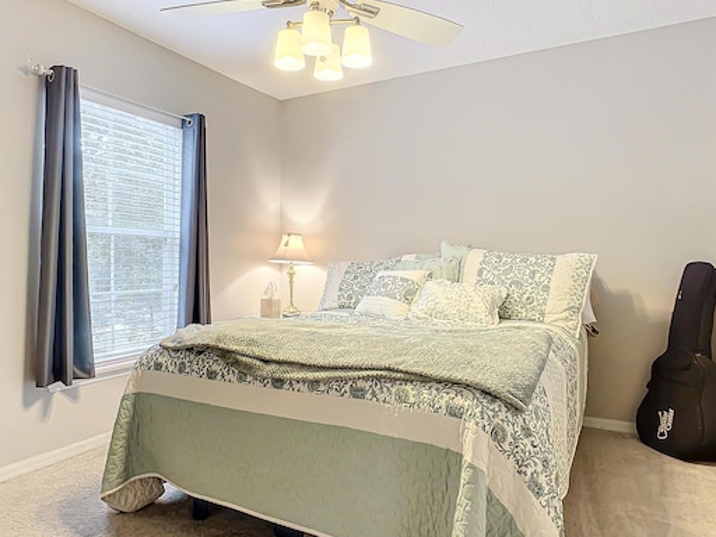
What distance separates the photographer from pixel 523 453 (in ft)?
4.41

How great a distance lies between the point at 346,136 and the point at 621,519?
9.97 feet

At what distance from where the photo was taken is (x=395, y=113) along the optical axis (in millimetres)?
3832

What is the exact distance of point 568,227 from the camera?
10.7 ft

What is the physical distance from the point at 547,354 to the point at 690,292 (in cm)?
145

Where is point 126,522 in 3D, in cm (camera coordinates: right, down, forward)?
(-89, 97, 195)

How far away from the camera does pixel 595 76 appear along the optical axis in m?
3.17

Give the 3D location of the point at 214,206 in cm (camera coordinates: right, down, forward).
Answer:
(-102, -44, 363)

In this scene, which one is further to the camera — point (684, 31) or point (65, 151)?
point (684, 31)

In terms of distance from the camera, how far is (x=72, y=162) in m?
2.52

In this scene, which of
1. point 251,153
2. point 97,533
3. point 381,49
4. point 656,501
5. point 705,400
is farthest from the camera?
point 251,153

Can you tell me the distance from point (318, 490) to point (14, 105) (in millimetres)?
2257

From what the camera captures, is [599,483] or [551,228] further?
[551,228]

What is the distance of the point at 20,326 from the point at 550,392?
2.39 metres

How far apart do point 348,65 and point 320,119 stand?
2.16 metres

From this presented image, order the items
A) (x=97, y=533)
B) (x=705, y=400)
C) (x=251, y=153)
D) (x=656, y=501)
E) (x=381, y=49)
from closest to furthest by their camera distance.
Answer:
(x=97, y=533), (x=656, y=501), (x=705, y=400), (x=381, y=49), (x=251, y=153)

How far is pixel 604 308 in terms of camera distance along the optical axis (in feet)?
10.4

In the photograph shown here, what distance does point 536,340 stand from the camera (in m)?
1.92

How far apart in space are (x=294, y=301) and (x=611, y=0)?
9.64 feet

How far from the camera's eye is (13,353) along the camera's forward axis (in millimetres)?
2420

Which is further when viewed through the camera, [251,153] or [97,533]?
[251,153]

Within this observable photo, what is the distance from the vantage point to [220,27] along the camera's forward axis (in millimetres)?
2919

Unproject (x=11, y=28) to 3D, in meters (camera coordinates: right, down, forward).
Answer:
(-1.64, -1.14, 2.38)
